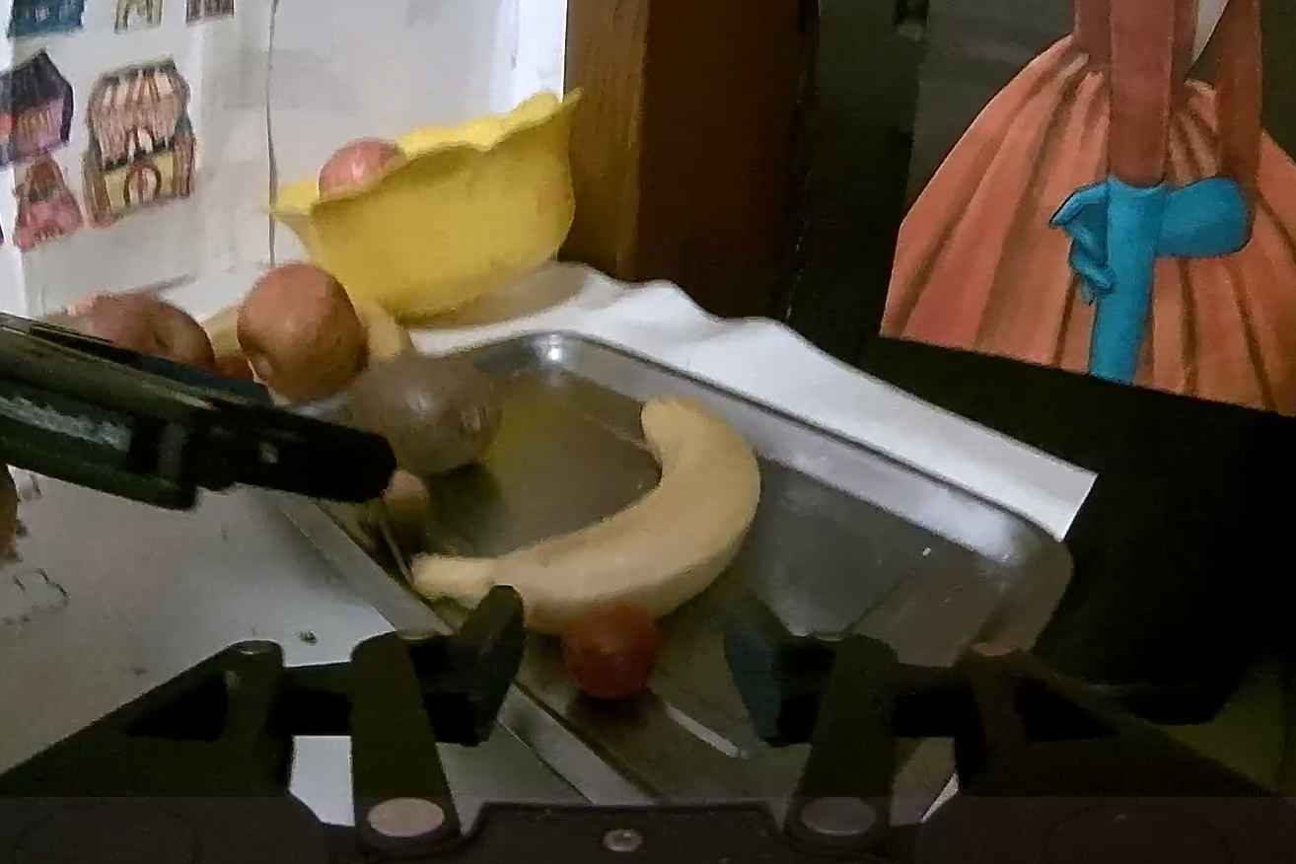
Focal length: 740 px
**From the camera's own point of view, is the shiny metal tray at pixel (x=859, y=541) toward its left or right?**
right

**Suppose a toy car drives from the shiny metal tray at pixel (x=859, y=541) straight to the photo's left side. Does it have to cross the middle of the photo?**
yes

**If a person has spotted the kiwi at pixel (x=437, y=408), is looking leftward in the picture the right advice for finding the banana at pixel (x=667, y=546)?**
no

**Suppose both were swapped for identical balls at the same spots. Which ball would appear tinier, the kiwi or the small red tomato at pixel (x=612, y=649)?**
the kiwi

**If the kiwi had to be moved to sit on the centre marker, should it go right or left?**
right

